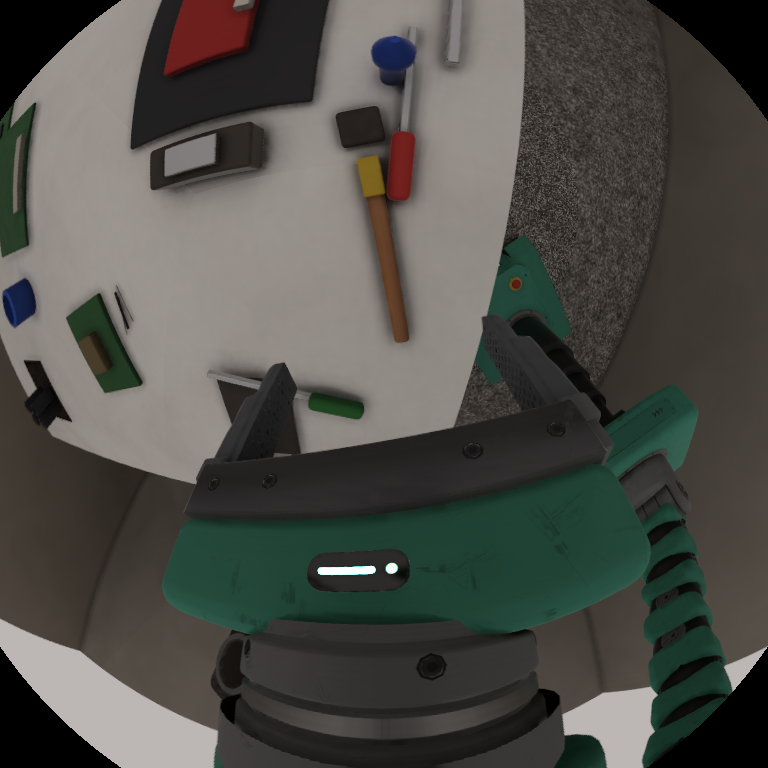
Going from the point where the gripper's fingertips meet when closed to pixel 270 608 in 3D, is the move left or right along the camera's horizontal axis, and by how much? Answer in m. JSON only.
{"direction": "left", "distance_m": 0.021}

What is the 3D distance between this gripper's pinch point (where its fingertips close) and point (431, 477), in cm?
10.3

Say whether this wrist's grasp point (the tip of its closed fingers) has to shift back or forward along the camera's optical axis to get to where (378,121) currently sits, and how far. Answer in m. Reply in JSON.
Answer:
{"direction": "forward", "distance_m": 0.070}

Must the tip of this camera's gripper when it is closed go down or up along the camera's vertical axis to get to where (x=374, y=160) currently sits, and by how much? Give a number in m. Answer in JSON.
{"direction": "up", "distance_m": 0.235}

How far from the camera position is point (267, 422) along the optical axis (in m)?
0.123

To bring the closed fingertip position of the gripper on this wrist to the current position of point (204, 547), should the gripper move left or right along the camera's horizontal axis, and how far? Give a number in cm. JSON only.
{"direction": "left", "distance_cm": 4.3}

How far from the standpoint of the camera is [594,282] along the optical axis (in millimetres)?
1030

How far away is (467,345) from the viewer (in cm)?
41.7

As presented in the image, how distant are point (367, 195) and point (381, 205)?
0.021 meters

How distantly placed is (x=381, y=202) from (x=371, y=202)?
0.012 m

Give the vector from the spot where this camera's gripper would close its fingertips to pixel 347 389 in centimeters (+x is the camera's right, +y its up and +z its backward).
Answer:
(-6.0, -2.6, -31.4)

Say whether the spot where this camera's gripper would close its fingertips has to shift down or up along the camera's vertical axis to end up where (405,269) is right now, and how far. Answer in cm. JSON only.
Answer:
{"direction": "up", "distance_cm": 13.4}

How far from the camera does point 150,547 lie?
1143 millimetres

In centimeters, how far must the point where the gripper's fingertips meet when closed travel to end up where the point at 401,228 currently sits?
24.4

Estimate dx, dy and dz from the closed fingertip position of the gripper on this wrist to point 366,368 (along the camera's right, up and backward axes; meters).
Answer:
(-0.027, 0.008, -0.289)

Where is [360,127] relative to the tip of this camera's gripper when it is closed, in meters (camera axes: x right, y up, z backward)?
(-0.027, 0.278, -0.074)

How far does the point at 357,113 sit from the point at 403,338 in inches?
12.14

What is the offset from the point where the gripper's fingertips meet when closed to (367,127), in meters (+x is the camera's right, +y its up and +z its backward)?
(-0.018, 0.278, -0.074)

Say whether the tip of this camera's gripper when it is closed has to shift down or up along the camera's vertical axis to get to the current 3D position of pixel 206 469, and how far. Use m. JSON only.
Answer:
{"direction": "down", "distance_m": 0.044}

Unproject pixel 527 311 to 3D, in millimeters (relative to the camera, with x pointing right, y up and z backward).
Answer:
(513, 259, -890)
